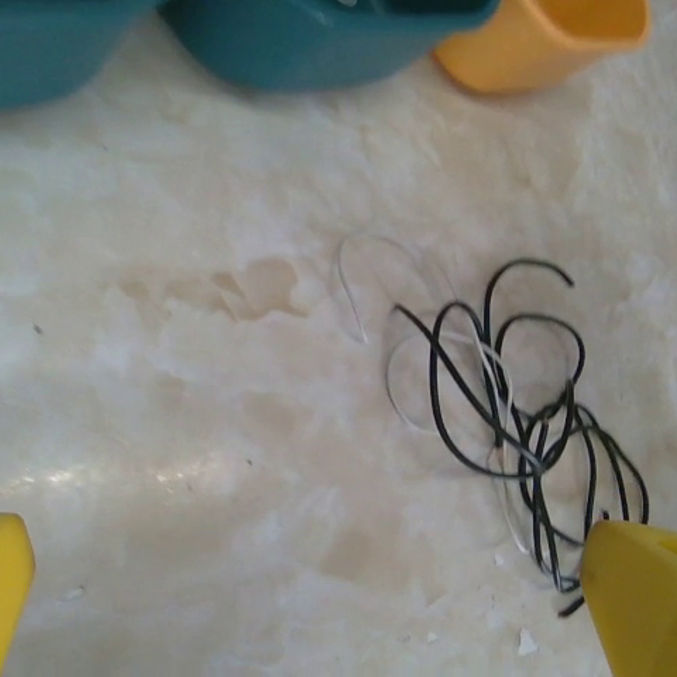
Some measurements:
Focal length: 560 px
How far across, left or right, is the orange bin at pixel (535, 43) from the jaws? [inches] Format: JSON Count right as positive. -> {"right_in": 4.6}
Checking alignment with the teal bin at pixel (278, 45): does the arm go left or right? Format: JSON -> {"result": "left"}
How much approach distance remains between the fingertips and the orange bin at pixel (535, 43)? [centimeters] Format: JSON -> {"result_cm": 25.6}
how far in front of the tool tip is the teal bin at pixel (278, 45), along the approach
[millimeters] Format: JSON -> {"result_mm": 165}
